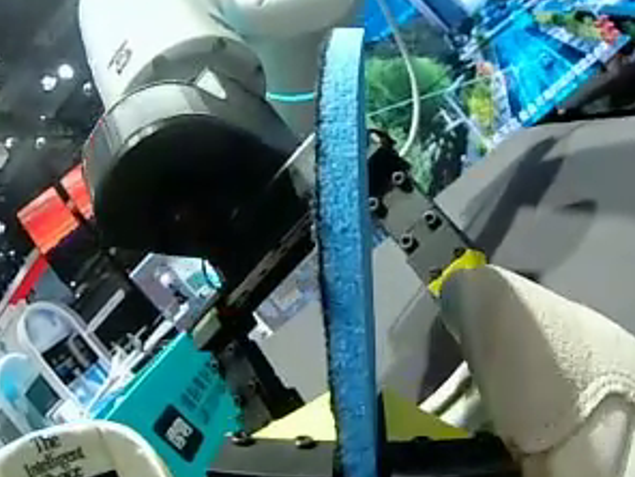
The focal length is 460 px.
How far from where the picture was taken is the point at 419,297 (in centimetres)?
49.8

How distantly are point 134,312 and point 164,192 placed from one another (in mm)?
6518

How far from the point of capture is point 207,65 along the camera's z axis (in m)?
0.225

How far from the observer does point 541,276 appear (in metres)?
0.319

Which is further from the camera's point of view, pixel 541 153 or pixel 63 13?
pixel 63 13

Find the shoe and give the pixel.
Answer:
(593, 435)

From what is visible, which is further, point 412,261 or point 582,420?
point 412,261

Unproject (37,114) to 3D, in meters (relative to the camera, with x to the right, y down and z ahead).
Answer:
(-4.207, -1.748, 5.625)

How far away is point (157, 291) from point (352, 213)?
21.760 feet

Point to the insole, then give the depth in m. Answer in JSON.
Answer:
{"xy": [344, 209], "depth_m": 0.079}

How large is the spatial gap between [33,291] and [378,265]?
23.487ft

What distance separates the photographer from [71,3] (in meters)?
4.303

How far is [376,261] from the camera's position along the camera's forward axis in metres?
0.817

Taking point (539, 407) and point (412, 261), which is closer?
point (539, 407)

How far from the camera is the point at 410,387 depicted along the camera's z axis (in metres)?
0.342

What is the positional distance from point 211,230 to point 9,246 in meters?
8.029

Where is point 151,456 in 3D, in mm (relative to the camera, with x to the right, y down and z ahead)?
(-56, 70, 130)

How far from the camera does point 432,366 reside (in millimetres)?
342

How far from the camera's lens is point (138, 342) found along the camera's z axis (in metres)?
5.485
